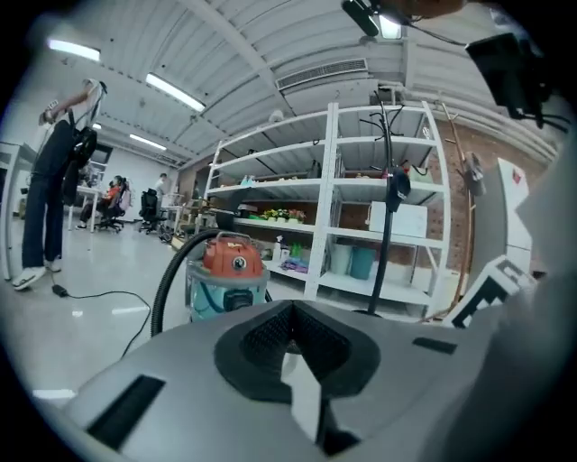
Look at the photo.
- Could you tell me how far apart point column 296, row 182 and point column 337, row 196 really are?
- 1.7 feet
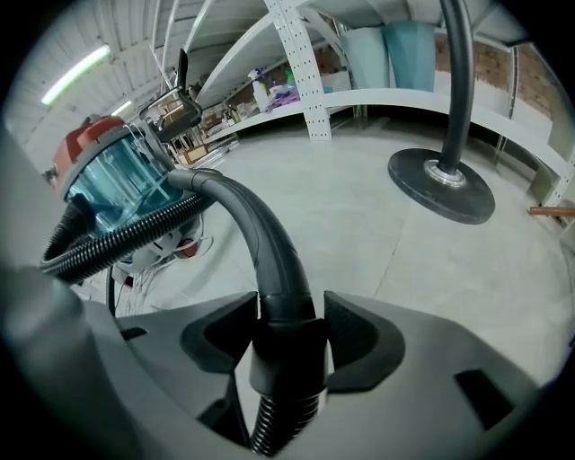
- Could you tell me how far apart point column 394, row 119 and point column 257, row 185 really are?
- 3.2 feet
